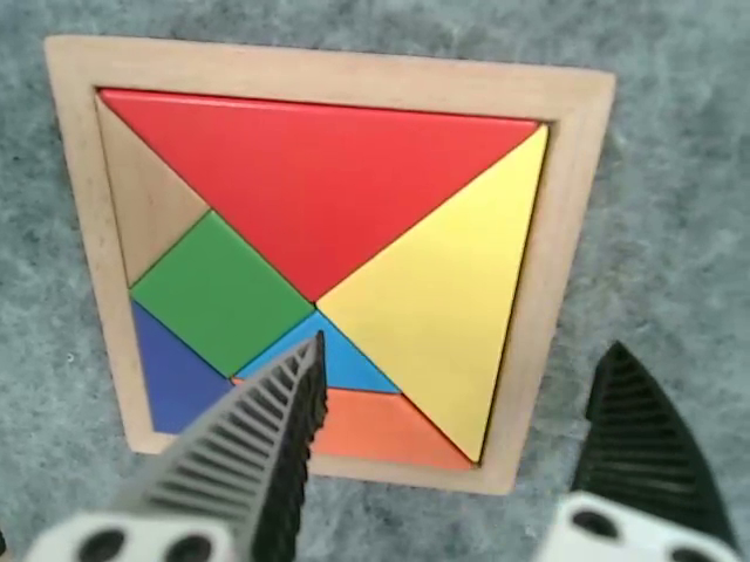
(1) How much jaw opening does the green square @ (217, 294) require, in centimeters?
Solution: That'd be about 3.6 cm.
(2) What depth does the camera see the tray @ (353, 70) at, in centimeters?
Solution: Looks like 11.2 cm.
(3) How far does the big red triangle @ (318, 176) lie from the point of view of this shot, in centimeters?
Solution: Close to 12.2 cm.
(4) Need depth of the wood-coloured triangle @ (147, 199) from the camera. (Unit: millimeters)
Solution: I'd estimate 129 mm.
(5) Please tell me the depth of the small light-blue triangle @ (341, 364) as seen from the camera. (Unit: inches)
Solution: Approximately 5.7 in.
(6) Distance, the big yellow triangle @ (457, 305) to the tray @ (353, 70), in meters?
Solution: Estimated: 0.061 m.
